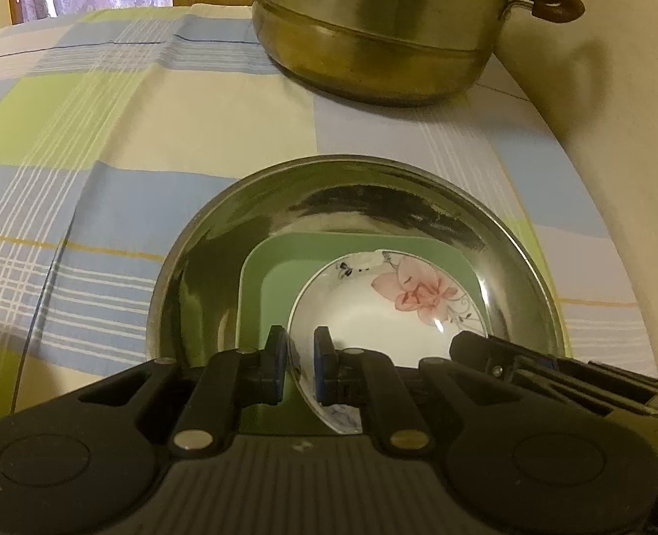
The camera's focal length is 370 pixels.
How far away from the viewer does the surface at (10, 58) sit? Roughly 29.3cm
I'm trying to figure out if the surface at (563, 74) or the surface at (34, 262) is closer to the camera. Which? The surface at (34, 262)
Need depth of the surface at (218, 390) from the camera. Roughly 8.1cm
